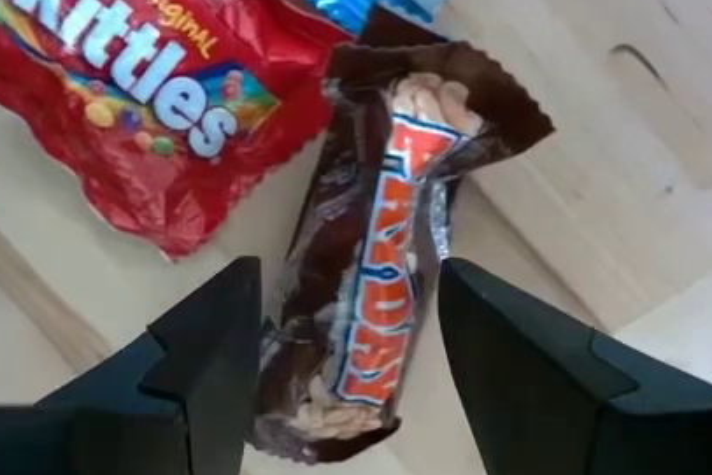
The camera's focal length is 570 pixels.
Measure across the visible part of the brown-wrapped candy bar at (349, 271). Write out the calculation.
Real span: about 8.9 cm
Edges: (258, 447), (467, 44)
Apparent span = sqrt((467 - 258)^2 + (447 - 44)^2) = 454 px
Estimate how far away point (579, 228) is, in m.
0.118
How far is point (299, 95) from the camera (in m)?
0.118
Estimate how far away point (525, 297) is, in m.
0.087
